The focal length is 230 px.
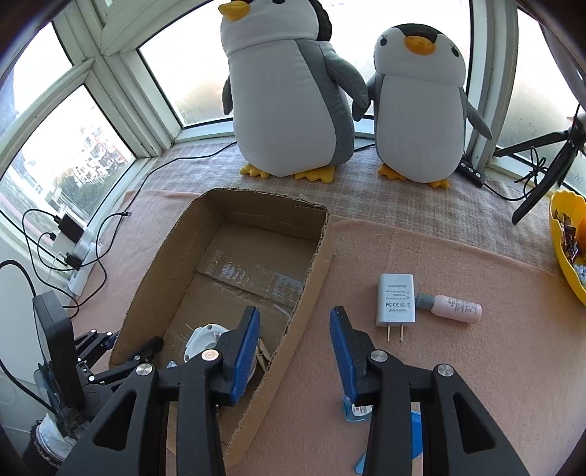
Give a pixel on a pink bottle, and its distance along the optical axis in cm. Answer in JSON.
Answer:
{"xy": [454, 308], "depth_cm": 16.8}

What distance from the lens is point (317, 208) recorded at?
19.7cm

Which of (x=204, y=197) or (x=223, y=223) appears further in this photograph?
(x=223, y=223)

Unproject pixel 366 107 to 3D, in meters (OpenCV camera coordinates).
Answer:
(0.083, -0.171, 0.211)

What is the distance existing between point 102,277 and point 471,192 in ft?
2.14

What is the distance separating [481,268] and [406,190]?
0.461 ft

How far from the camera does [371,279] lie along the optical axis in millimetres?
221

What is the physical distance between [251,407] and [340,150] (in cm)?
29.7

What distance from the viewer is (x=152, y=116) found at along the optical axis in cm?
40.6

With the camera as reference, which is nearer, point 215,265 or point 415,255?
point 415,255

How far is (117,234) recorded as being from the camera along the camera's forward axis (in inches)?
14.84

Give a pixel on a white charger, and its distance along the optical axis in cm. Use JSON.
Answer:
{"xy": [396, 298], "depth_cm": 18.5}

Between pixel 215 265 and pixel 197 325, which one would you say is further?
pixel 215 265

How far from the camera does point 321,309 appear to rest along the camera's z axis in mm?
218

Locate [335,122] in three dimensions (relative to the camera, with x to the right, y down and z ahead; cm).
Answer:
(5.1, -16.3, 24.2)

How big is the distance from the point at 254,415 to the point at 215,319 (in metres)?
0.12

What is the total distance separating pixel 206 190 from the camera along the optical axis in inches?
14.08

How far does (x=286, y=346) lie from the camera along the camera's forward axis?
16.1 centimetres

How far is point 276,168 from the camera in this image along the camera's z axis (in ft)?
1.00
